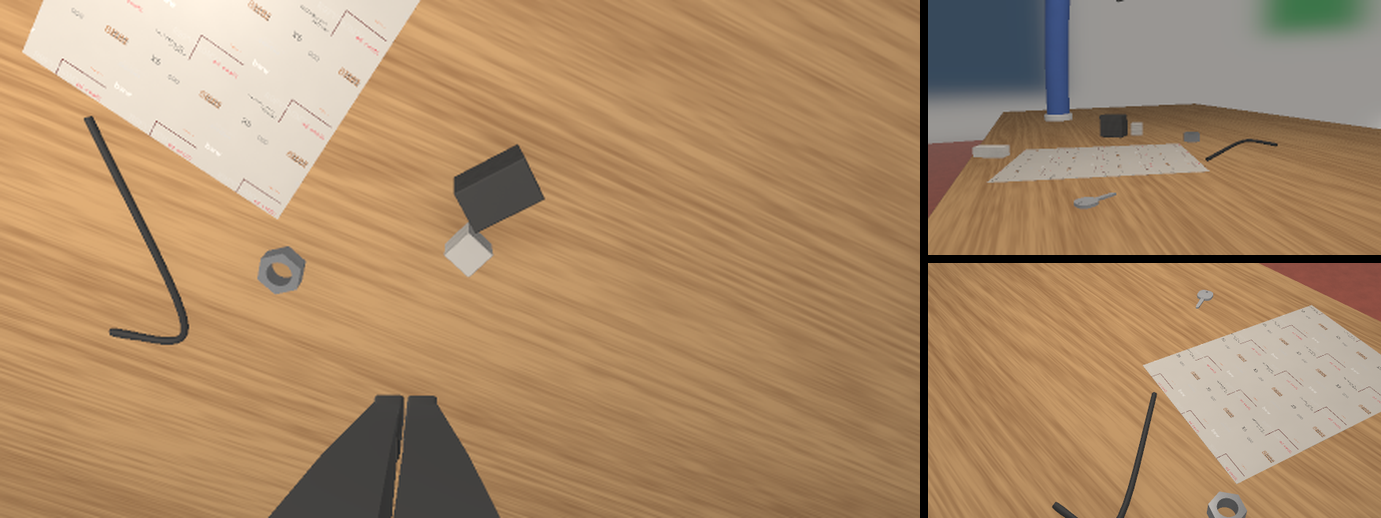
The nut at (276, 278) farther than the block at (495, 190) by?
Answer:
roughly 3 in
Camera-wise, the surface at (728, 62) or the surface at (274, 361), which is closer?
Answer:
the surface at (728, 62)
Is the cube at (467, 251) less than 36 in out from the lens?
Answer:
yes
Please tell me the depth of the surface at (23, 416) as seen from the camera.
Answer:
roughly 20 in
What's the straight distance from the surface at (389, 262) over to the nut at (276, 278)?
Answer:
roughly 4 in
Give me the depth of the surface at (745, 413).
Answer:
roughly 20 in
